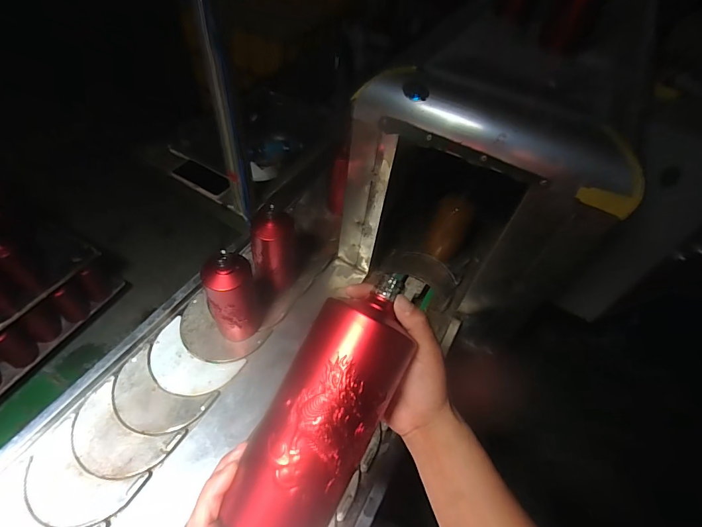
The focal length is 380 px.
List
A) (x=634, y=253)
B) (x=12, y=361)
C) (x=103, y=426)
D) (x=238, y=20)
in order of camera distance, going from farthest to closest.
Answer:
(x=238, y=20) → (x=12, y=361) → (x=634, y=253) → (x=103, y=426)

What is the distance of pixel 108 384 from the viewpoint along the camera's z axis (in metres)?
0.678

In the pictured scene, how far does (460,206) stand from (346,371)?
2.175 ft

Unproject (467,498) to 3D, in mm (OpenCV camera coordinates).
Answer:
(95, 191, 312)

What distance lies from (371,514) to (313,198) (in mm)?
704

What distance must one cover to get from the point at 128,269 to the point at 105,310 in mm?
197

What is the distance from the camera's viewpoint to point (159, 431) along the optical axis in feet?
2.114

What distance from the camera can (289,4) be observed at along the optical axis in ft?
5.069

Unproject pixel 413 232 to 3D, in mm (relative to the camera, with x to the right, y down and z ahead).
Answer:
(146, -73, 897)

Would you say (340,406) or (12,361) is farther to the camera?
(12,361)

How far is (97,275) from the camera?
139.6cm

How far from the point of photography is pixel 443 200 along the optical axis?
852 millimetres

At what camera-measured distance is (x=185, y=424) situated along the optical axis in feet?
2.155

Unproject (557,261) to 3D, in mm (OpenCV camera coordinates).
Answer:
(349, -4, 649)

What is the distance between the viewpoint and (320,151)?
1256mm

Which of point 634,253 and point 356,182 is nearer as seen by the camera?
point 356,182

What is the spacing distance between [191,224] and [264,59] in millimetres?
782

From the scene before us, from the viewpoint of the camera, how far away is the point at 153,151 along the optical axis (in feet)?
5.441

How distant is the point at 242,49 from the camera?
160.5 centimetres

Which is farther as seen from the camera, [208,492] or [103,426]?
[103,426]

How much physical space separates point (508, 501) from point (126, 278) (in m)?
1.664

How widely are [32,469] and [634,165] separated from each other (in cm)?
96.2

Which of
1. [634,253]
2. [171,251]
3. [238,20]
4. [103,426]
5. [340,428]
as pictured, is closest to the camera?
[340,428]
